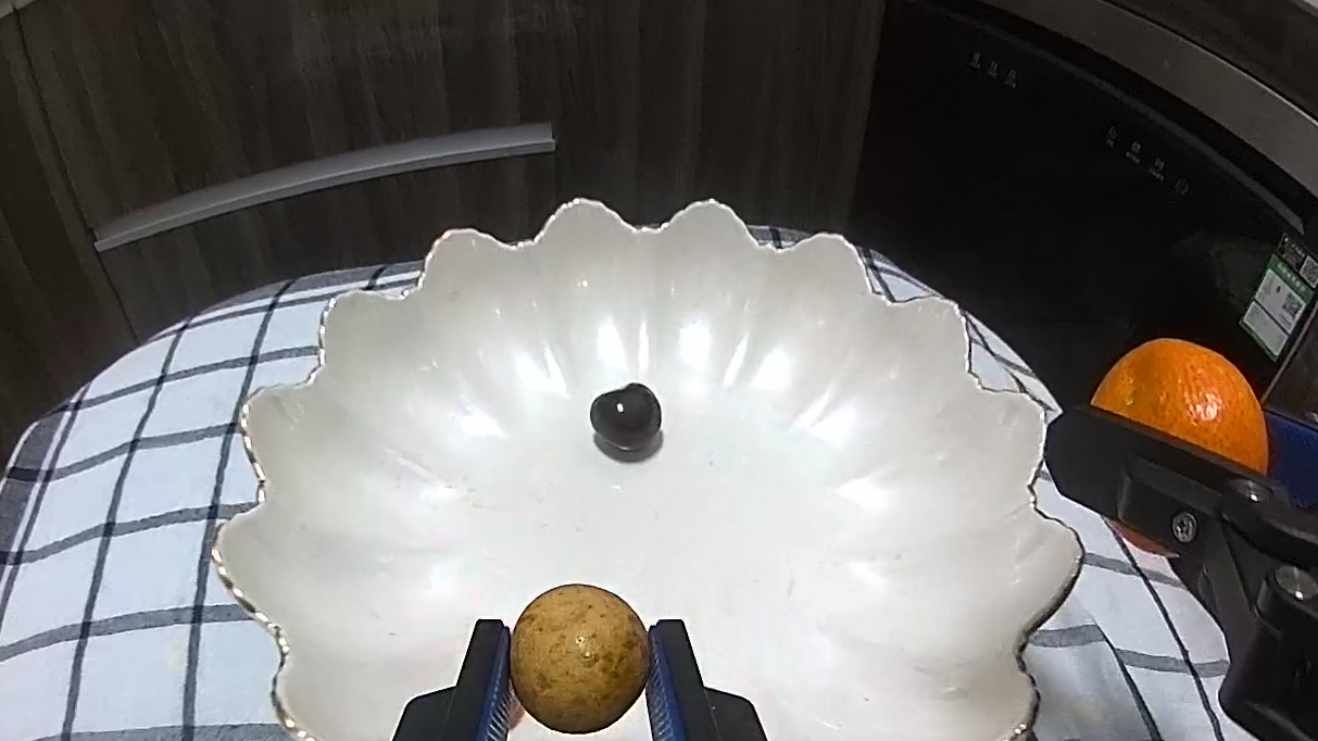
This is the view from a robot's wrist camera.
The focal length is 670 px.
In this shot, the vertical image direction of the bowl @ (854,552) with respect to the cloth @ (105,679) is up.
Left/right direction to push the yellow-green round fruit @ (576,664) to the cloth @ (105,679): left.
For the bowl @ (854,552) to get to the yellow-green round fruit @ (576,664), it must be dragged across the image to the left.
Pushing the bowl @ (854,552) to the yellow-green round fruit @ (576,664) moves it, in depth from the camera, closer
Pushing the cloth @ (105,679) to the yellow-green round fruit @ (576,664) moves it, in depth from the camera, closer
